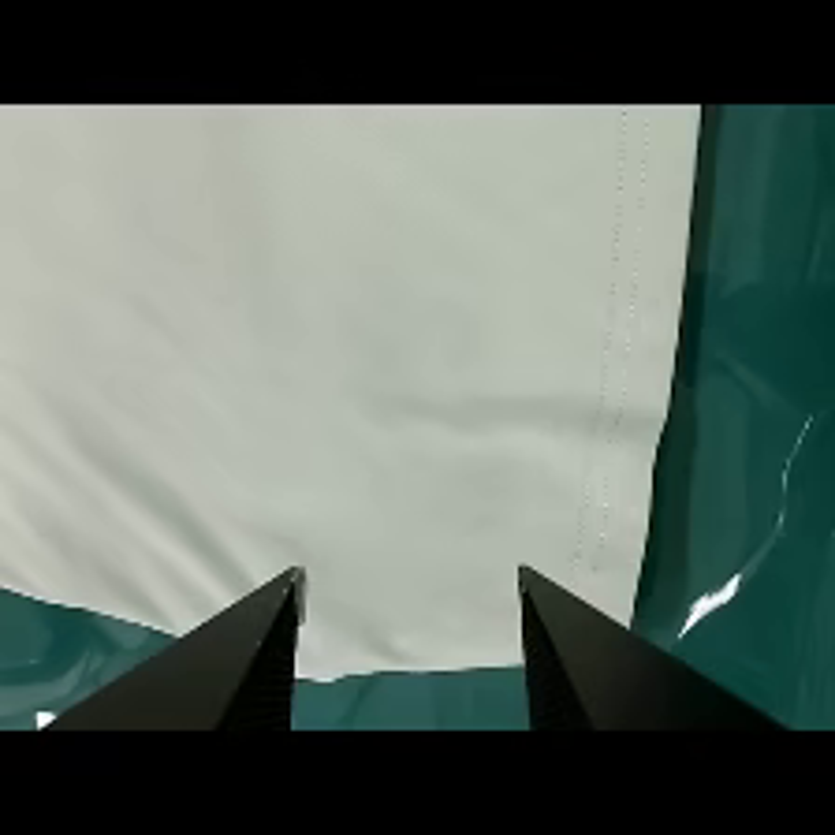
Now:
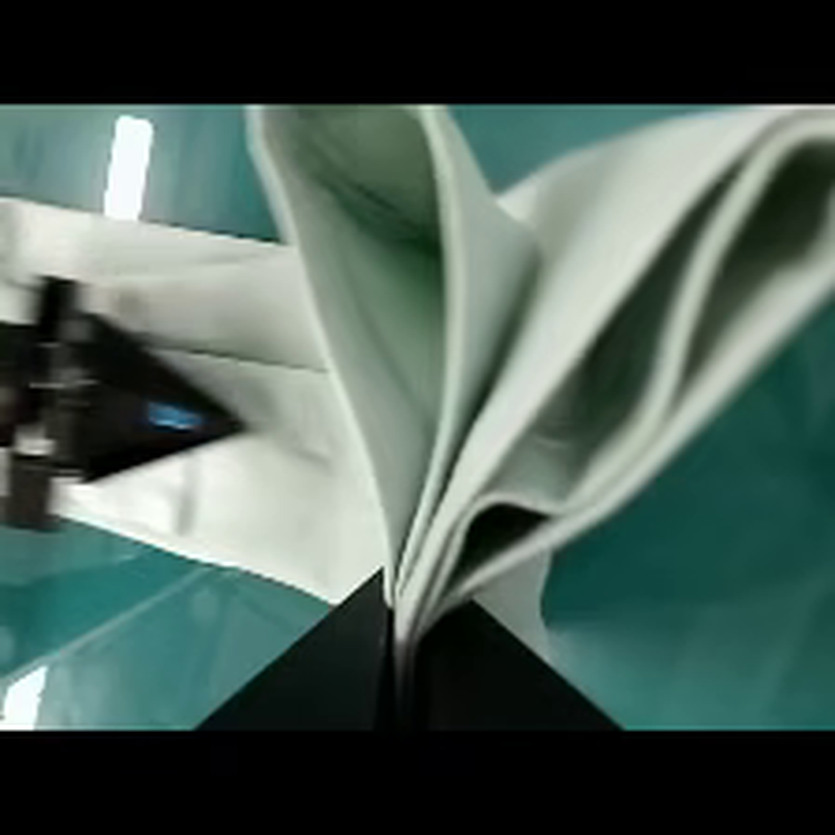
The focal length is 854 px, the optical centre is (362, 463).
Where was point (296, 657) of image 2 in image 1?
on the gripper
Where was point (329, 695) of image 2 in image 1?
on the gripper
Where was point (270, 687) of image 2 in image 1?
on the gripper
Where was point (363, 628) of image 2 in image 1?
on the gripper
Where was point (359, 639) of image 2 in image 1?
on the gripper
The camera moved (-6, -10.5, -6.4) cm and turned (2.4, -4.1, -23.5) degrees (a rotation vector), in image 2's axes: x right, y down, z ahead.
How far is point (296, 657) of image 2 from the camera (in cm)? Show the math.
Same point in image 1: it moves with the camera, so can't triangulate
Depth: about 12.6 cm
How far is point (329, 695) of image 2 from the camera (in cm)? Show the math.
Same point in image 1: it moves with the camera, so can't triangulate
Depth: about 11.2 cm
